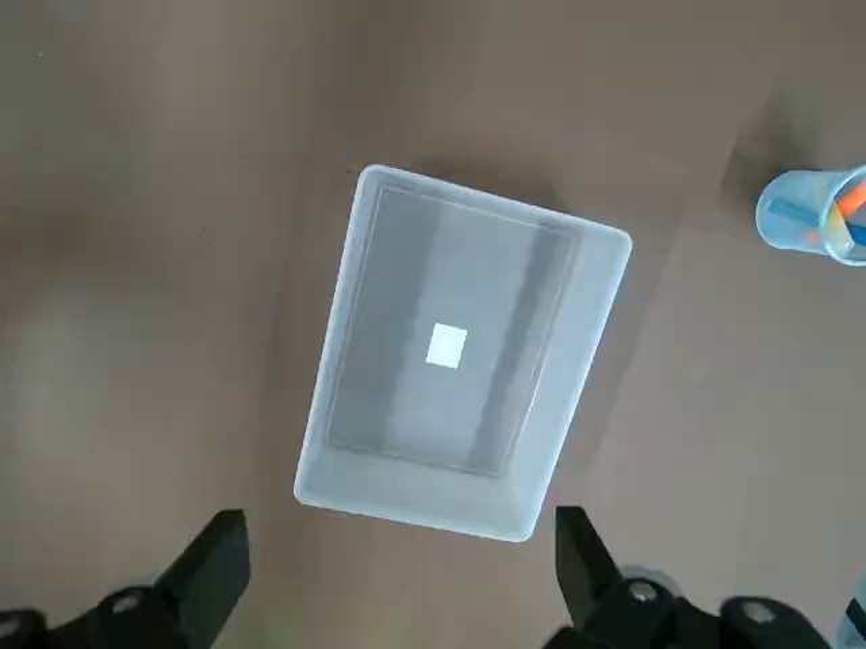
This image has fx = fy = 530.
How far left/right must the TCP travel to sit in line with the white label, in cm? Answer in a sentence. Measured left/right from the fingertips, the white label sits 2.0 cm right.
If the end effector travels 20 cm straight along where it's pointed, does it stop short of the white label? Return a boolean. True
